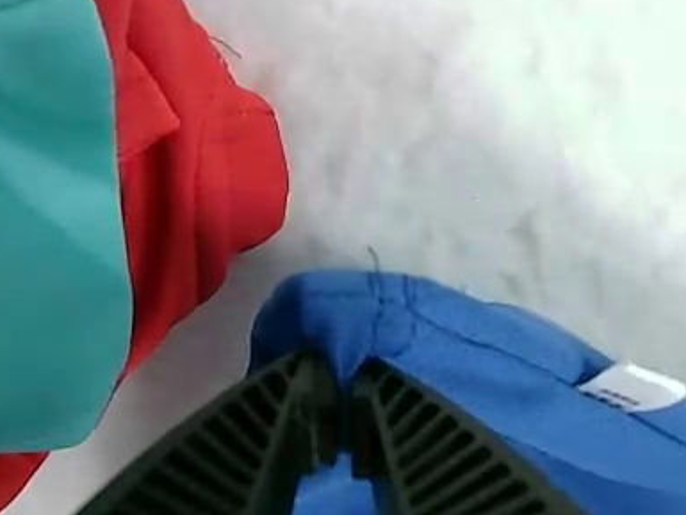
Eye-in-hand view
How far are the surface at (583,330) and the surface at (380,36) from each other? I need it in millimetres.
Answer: 94 mm
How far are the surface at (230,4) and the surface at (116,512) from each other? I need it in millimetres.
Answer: 119 mm
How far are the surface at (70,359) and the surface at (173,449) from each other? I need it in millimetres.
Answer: 65 mm
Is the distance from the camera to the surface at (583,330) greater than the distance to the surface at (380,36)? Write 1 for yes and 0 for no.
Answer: 1
